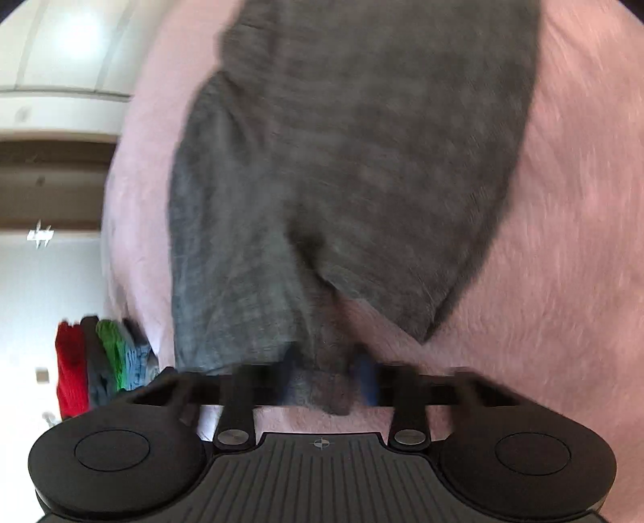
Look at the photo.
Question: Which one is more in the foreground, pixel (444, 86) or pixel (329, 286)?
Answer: Pixel (444, 86)

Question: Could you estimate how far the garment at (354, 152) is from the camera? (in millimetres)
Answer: 150 millimetres

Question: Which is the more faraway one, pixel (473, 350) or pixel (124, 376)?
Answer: Pixel (124, 376)

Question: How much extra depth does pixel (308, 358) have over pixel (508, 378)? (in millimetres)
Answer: 56 millimetres

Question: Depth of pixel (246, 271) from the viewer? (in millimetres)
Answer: 214 millimetres

